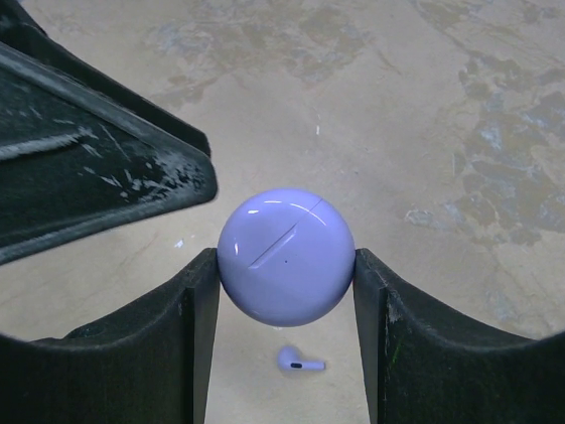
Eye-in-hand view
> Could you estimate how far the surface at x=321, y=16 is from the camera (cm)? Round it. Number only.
39
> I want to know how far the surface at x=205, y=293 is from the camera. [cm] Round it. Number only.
12
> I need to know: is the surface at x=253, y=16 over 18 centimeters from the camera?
yep
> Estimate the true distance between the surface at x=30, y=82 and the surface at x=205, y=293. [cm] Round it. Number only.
7
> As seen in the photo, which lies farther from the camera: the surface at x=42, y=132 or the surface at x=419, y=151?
surface at x=419, y=151
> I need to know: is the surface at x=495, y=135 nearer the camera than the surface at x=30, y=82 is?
nope
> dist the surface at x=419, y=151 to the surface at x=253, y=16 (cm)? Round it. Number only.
23
